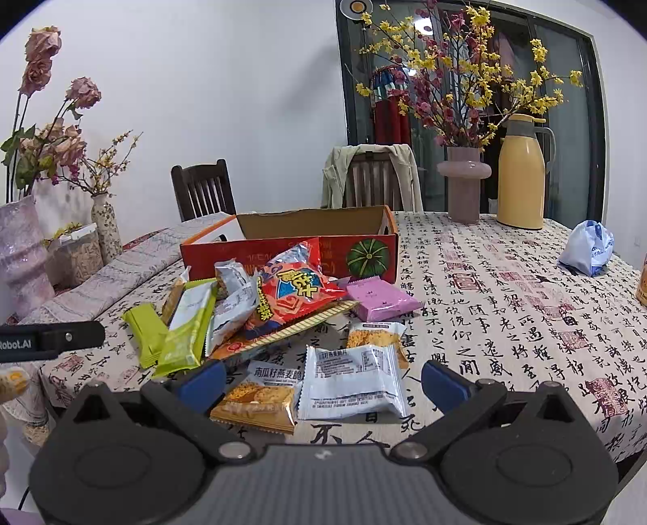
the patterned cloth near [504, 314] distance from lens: 30.9 cm
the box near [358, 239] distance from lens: 38.3 cm
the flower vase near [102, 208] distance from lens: 59.1 cm
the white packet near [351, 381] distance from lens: 21.6 cm
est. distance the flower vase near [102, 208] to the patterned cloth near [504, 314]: 86.3 cm
